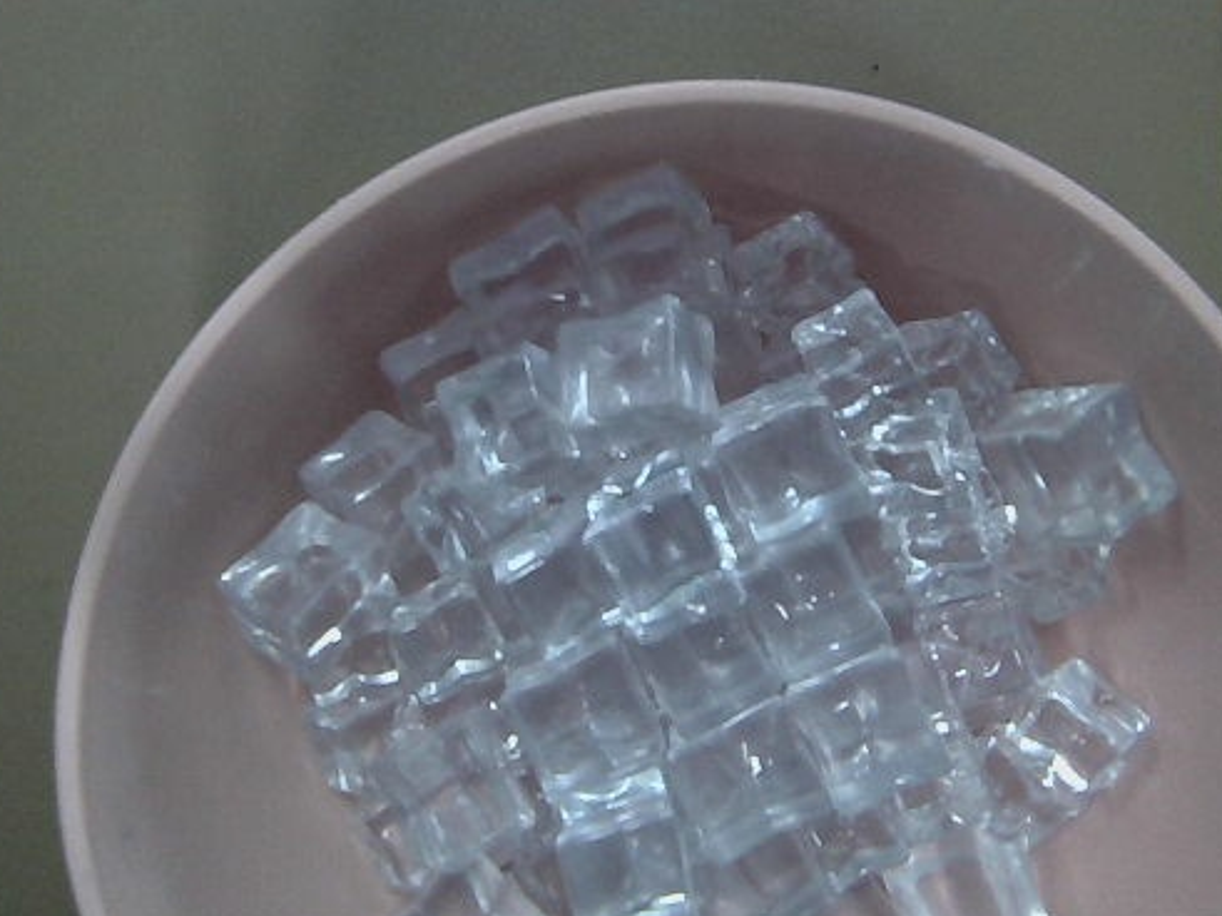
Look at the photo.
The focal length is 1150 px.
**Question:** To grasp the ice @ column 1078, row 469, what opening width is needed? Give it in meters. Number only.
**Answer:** 0.027

